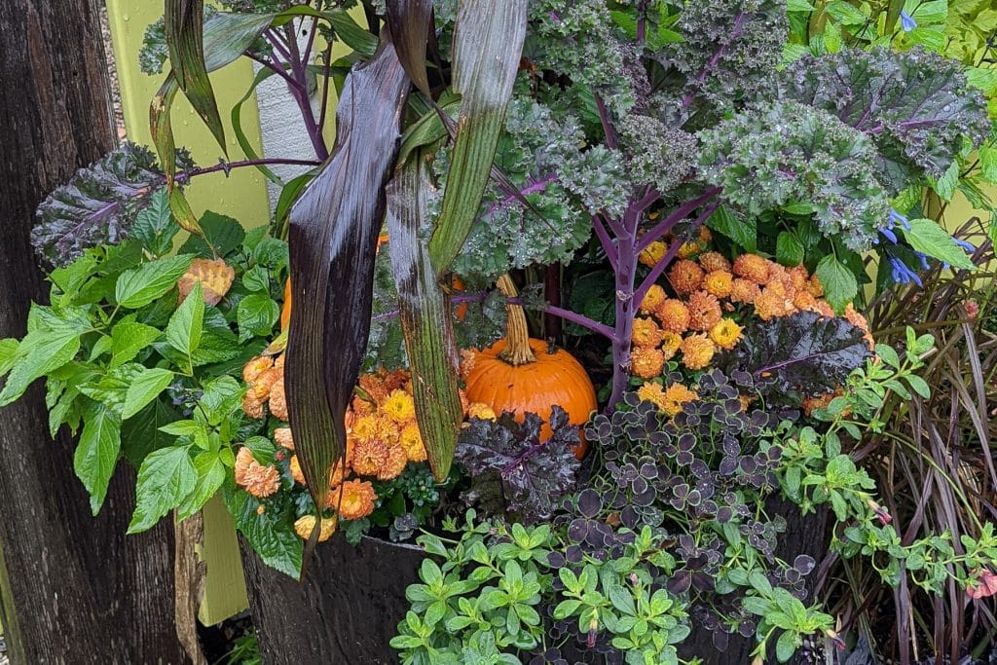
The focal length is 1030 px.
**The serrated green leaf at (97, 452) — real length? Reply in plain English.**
The true length of the serrated green leaf at (97, 452), not its pixel size, is 12.3cm.

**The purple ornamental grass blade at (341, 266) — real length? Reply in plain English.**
Tip to tip, the purple ornamental grass blade at (341, 266) measures about 46.9cm.

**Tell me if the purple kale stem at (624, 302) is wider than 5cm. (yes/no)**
No.

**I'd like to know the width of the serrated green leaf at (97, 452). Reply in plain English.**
The serrated green leaf at (97, 452) has a width of 4.8cm.

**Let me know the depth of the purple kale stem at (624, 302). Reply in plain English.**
The purple kale stem at (624, 302) sits 117.4cm from the camera.

